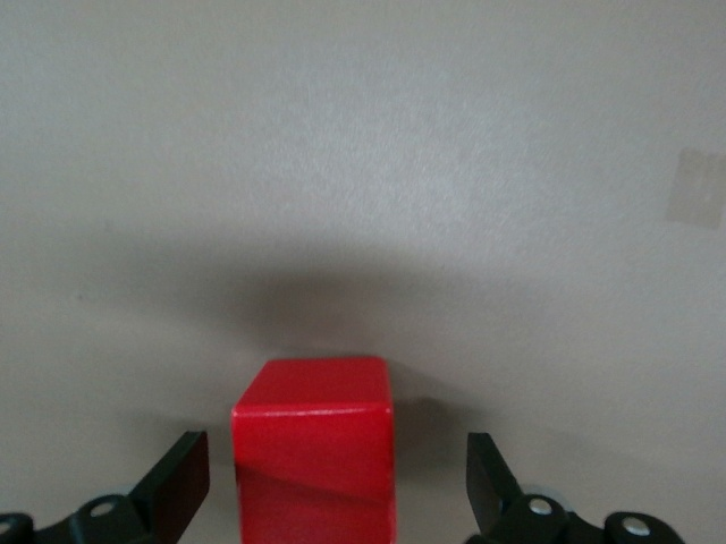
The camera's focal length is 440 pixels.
how much farther the point at <424, 65> is than the red block seen at <315, 438> (mm): 32
how much farther the point at <241, 196> is than the point at <263, 469> (mm): 37
the point at <57, 338> distance to camera (mm): 177
distance camera to the point at <230, 371> (mm): 179
